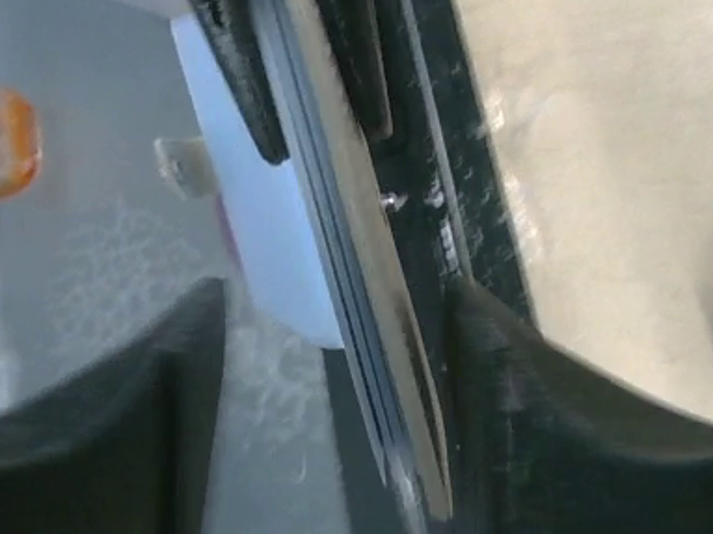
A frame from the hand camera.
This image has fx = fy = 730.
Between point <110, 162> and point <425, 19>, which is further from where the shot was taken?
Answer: point <110, 162>
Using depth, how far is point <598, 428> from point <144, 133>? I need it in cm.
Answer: 59.2 centimetres
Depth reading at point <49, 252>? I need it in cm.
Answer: 67.4 centimetres
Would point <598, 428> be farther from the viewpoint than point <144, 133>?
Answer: no
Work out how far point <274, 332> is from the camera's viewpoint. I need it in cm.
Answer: 52.4 centimetres
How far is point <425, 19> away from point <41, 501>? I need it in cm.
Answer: 46.3 centimetres
